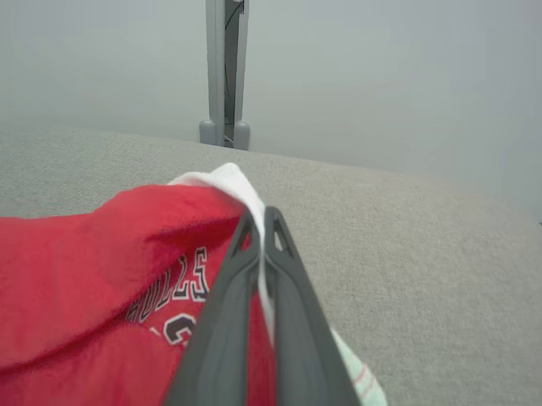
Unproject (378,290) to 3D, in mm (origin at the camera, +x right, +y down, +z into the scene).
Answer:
(83, 68, 216)

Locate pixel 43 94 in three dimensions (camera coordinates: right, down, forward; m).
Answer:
(-0.550, -0.263, 0.632)

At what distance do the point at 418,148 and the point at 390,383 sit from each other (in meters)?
0.633

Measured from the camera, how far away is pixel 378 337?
0.188 m

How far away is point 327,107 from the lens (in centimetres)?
63.0

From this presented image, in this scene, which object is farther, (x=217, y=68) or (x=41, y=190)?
(x=217, y=68)

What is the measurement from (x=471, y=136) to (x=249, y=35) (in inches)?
21.78

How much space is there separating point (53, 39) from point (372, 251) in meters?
0.743

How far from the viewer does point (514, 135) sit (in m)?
0.631

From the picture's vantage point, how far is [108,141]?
0.340 m

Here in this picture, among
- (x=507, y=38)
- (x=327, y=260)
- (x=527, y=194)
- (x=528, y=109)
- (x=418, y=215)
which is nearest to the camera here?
(x=327, y=260)

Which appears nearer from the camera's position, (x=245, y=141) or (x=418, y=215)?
(x=418, y=215)

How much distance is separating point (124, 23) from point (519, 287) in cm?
73.2

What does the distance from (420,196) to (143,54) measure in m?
0.594

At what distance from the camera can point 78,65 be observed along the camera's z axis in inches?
22.98

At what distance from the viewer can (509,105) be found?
0.587 meters

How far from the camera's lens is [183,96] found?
2.051 ft

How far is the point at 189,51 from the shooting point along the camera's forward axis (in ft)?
1.839

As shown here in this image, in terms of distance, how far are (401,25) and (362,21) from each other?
7.4cm

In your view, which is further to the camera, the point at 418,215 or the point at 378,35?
the point at 378,35

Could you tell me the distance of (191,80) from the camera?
60.1 cm

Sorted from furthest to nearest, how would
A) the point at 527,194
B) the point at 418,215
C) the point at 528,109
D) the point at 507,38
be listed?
the point at 527,194
the point at 528,109
the point at 507,38
the point at 418,215

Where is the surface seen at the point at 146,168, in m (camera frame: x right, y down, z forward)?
(-0.137, -0.038, 0.299)
